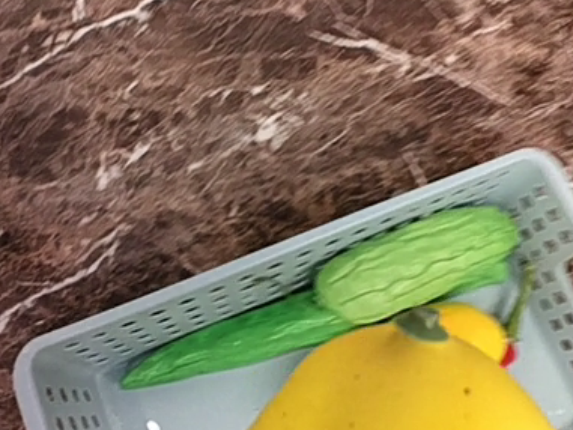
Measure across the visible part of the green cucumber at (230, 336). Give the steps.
True size: about 2.6 cm
Edges: (225, 320), (240, 366)
Apparent size = sqrt((240 - 225)^2 + (366 - 320)^2) = 48 px
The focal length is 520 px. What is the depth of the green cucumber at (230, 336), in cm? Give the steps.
Distance from the camera = focal length * true size / apparent size = 520 * 2.6 / 48 = 28.2 cm
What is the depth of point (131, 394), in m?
0.264
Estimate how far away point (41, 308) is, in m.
0.276
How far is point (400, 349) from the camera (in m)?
0.066
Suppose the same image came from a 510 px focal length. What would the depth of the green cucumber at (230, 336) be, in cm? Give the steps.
Distance from the camera = focal length * true size / apparent size = 510 * 2.6 / 48 = 27.6 cm
